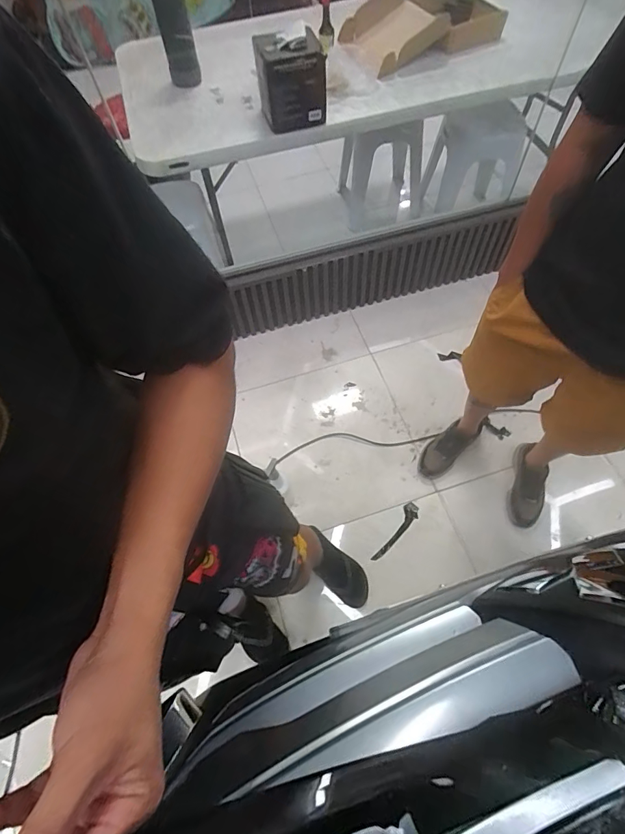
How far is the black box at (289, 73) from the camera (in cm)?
114.6
